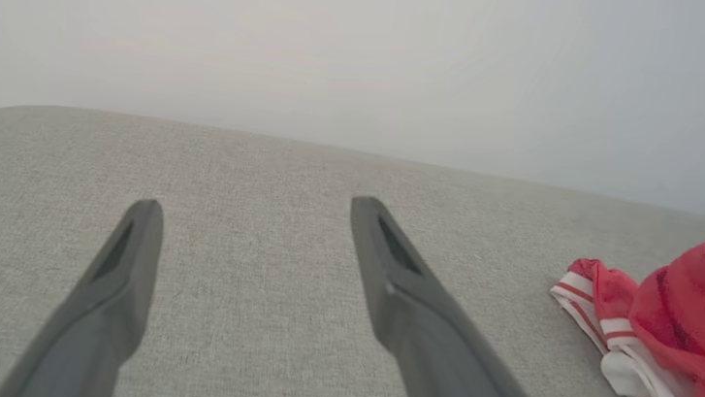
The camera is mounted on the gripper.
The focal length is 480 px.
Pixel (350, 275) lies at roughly 31 centimeters from the camera.
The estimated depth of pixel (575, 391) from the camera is 28 centimeters.
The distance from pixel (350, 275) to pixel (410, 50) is 40 centimeters.
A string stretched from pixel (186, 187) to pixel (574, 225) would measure 33 centimeters.
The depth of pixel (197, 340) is 24 centimeters.
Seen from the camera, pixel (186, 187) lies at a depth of 34 centimeters.
